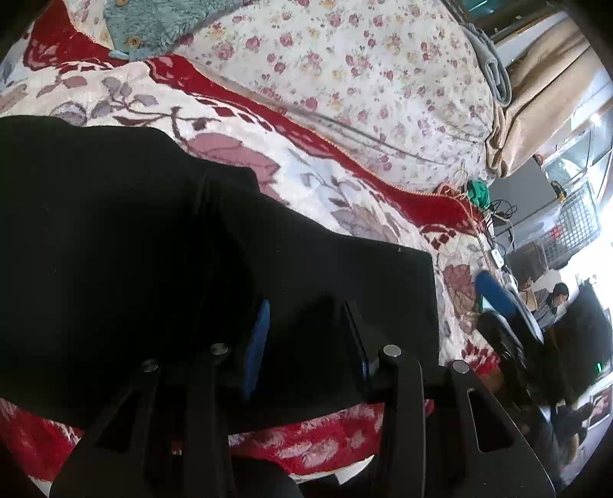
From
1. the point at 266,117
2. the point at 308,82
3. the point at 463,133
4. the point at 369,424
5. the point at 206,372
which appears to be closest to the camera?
the point at 206,372

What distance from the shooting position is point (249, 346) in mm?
75

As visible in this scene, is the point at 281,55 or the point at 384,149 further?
the point at 384,149

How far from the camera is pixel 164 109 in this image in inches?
6.51

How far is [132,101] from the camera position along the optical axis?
0.468 ft

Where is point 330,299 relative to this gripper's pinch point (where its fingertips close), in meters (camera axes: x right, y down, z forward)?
(0.016, -0.006, 0.006)

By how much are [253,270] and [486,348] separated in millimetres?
521

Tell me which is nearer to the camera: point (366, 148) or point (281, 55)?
point (281, 55)

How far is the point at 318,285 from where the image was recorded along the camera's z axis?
0.444 feet

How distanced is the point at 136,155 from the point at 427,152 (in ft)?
2.101

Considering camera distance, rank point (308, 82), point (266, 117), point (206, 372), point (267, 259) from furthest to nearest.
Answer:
1. point (308, 82)
2. point (266, 117)
3. point (267, 259)
4. point (206, 372)

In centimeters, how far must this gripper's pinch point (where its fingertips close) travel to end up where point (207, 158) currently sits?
14.0

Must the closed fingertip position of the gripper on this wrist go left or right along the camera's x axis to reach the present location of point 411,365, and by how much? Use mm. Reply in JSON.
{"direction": "right", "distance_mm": 36}

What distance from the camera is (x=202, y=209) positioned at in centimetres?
10.8

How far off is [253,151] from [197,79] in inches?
7.86

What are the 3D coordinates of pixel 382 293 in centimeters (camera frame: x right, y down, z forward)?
(5.8, 3.1, 16.3)

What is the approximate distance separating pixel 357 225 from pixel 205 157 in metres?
0.178

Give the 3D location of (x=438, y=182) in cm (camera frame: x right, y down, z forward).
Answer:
(39.5, -20.1, 59.1)

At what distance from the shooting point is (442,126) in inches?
21.06

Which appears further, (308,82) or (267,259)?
(308,82)

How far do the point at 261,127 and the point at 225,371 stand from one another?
28.1 centimetres

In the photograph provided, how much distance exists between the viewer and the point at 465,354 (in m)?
0.351

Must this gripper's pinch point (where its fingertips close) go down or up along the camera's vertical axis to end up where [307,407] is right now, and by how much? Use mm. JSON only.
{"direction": "down", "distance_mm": 49}

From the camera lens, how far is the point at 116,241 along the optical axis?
7.8 cm

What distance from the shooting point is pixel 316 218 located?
22.3 cm

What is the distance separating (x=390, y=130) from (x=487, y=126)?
1.447 ft

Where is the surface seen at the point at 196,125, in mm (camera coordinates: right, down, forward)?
(-101, -118, 183)
